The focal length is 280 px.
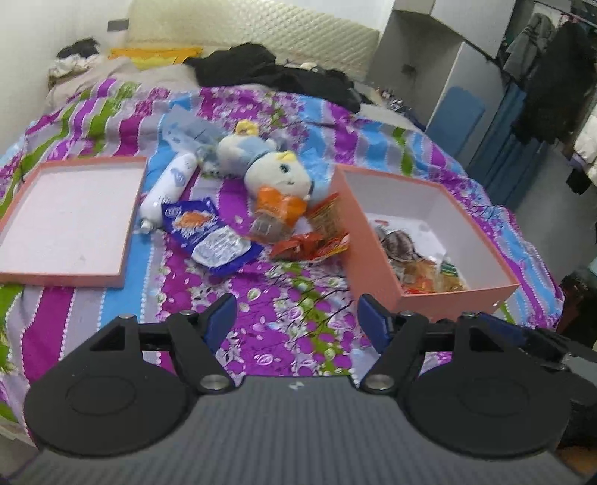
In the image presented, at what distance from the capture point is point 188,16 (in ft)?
4.43

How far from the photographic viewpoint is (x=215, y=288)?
41.3 centimetres

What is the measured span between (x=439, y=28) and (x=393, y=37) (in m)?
0.41

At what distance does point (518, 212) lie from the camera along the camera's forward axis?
1957 mm

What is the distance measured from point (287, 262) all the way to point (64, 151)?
69.5 centimetres

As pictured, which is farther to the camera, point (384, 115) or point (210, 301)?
point (384, 115)

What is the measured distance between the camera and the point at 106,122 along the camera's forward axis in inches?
24.02

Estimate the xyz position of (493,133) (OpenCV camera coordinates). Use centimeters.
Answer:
(181.6, -93.2, 199.2)

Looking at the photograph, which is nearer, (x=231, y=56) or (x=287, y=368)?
(x=287, y=368)

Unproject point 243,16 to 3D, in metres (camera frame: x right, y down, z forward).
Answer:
(-0.374, -1.498, 1.460)

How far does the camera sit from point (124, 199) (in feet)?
1.60

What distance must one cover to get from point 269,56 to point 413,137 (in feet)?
2.29

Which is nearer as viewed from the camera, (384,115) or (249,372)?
(249,372)

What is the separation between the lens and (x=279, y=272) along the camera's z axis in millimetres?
463

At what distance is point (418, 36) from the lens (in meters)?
1.74

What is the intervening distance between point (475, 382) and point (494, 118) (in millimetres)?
2813

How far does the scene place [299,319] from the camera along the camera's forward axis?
0.40 m
